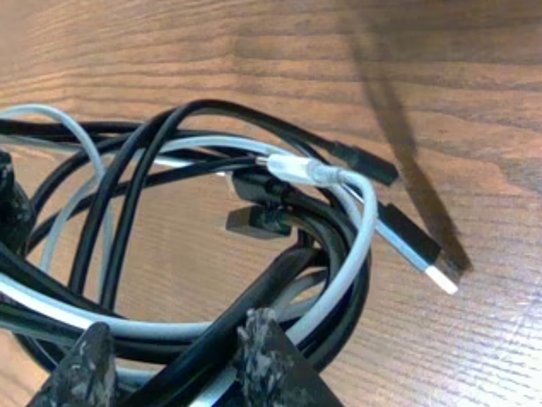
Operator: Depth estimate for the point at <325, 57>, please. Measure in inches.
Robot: about 11 inches
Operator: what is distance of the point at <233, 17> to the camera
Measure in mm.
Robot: about 322 millimeters
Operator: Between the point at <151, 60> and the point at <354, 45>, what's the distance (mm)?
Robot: about 167 millimeters
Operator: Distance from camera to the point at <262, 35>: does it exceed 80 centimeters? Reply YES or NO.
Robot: NO
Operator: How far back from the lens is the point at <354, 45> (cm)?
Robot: about 27 centimeters
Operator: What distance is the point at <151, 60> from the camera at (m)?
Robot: about 0.38 meters
